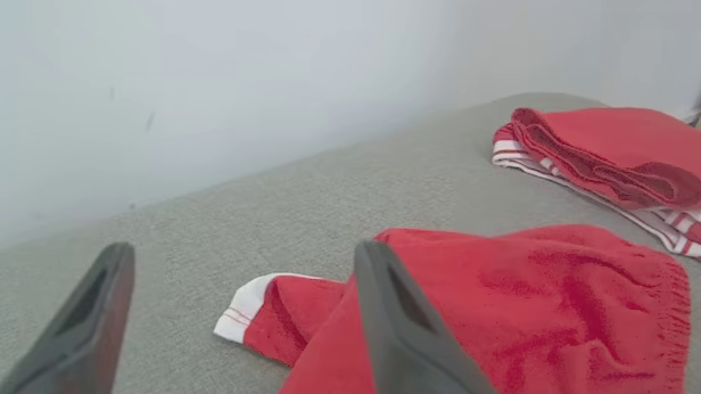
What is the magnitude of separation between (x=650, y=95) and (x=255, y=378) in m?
1.122

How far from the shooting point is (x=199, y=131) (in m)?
0.566

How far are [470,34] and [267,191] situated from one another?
1.464 ft

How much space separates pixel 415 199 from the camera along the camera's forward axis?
43.0 centimetres

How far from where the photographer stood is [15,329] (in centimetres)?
26.7

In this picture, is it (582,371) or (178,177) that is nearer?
(582,371)

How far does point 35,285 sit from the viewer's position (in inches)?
12.01

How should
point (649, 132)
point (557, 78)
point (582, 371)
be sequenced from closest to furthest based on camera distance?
point (582, 371), point (649, 132), point (557, 78)

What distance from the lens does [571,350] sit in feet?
0.663

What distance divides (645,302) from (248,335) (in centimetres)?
17.2

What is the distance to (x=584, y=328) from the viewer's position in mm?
213

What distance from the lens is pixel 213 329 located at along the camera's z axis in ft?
0.945

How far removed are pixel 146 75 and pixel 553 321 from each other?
42.2cm

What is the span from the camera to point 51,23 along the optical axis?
0.425 m

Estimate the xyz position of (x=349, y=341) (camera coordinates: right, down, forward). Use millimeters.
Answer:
(-1, 55, 212)

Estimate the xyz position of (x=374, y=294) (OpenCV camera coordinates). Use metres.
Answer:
(0.004, 0.017, 0.099)

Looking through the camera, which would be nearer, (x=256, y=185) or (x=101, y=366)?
(x=101, y=366)

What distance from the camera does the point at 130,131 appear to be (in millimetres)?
512

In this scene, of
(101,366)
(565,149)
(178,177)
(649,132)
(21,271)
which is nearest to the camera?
(101,366)

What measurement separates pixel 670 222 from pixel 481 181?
128 mm

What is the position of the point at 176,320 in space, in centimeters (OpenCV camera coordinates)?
(-9.6, 6.8, 29.0)

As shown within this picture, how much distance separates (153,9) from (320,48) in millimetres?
199

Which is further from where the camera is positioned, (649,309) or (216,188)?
(216,188)
